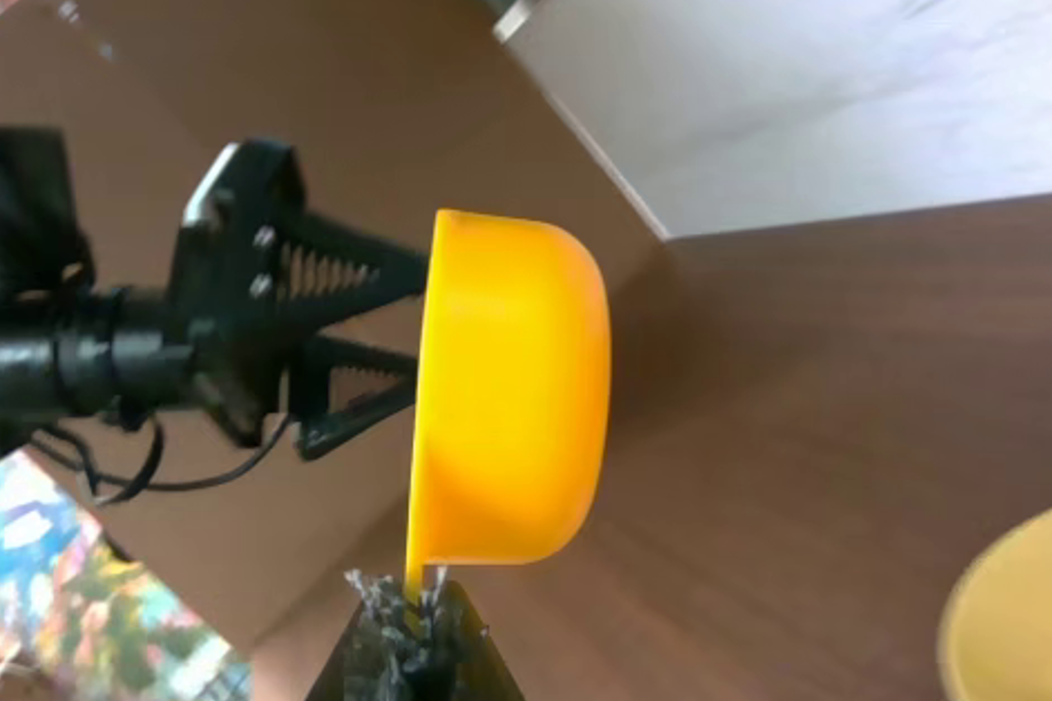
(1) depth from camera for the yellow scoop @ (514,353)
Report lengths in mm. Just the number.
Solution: 105
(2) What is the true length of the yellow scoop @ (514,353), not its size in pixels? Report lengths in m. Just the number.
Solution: 0.054
